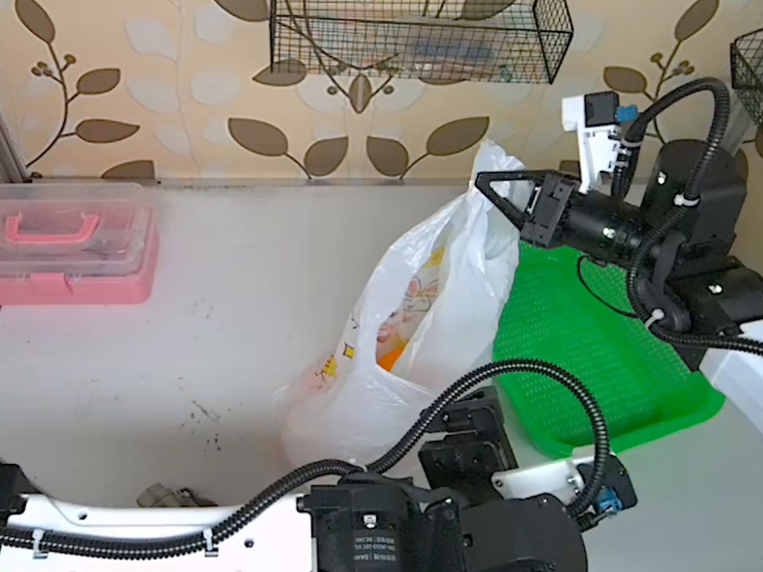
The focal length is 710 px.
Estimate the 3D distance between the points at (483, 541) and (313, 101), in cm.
83.9
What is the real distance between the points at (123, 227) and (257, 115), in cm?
30.1
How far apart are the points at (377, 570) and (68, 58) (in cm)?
92.7
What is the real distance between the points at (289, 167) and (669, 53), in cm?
62.4
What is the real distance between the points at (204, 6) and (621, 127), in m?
0.62
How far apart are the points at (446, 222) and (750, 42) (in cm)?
47.2
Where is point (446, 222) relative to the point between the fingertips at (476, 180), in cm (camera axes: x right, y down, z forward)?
-2.7, 4.2, 1.5
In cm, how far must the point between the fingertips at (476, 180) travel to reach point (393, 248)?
10.8
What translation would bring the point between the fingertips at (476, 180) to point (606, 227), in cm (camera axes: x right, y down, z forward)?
9.5, 5.1, -8.8
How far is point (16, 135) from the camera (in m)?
1.20
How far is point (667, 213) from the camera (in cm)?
56.9
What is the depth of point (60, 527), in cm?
41.5
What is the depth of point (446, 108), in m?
1.15
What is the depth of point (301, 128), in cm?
118.5
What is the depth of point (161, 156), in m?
1.23
